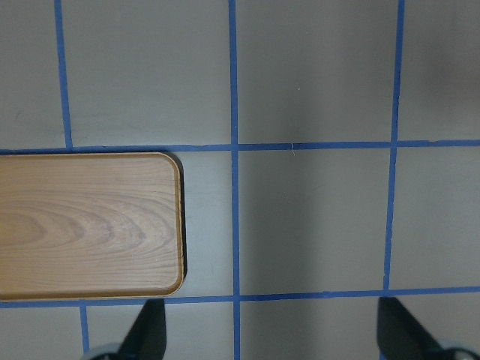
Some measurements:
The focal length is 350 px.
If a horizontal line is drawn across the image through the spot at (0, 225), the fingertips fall below it.
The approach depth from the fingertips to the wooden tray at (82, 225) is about 363 millimeters.
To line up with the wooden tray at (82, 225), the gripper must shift left.
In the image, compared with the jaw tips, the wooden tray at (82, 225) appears higher.
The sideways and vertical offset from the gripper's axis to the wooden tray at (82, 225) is 255 millimeters left and 48 millimeters down.
